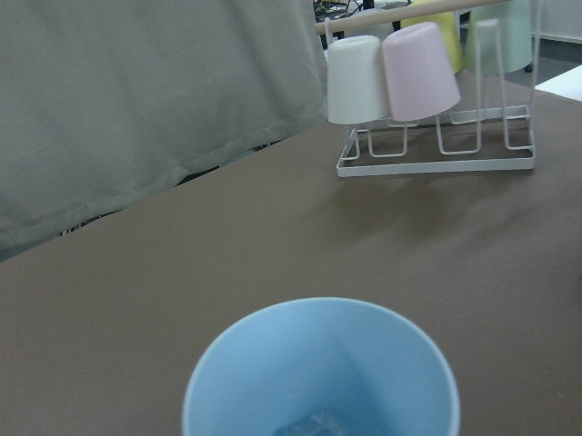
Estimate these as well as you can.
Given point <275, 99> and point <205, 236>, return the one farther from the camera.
point <275, 99>
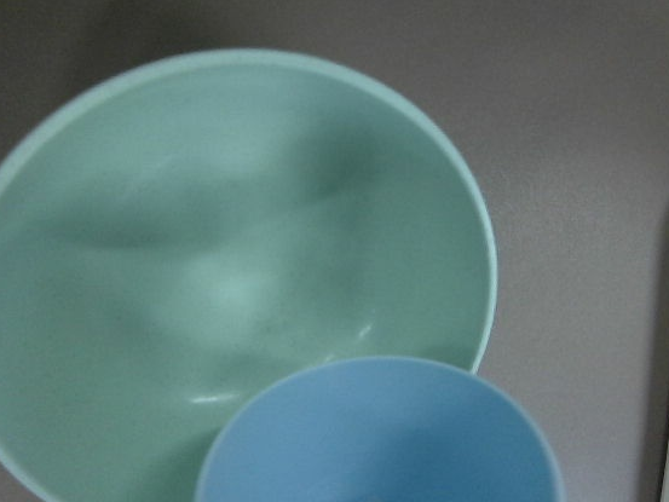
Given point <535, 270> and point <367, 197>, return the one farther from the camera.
point <535, 270>
